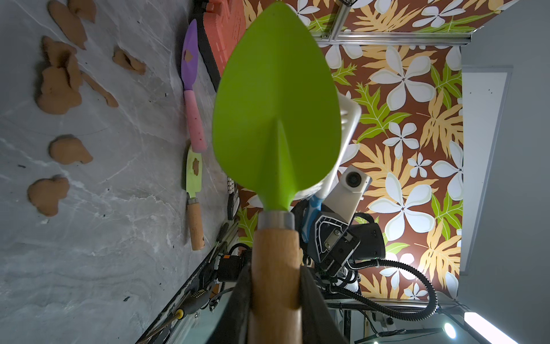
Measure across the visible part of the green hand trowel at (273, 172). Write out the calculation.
Real span ≈ 5.4 cm
Edge pixels: (226, 172), (328, 172)
Span in the image = 328 - 226 = 102 px
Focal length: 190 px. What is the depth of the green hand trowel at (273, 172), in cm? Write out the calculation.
Depth = focal length * real span / span in the image = 190 * 5.4 / 102 = 10.1 cm
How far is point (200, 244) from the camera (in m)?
0.354
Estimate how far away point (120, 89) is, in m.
0.206
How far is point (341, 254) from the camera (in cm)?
26.3
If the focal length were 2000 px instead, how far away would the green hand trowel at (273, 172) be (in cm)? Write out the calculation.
Depth = focal length * real span / span in the image = 2000 * 5.4 / 102 = 105.9 cm
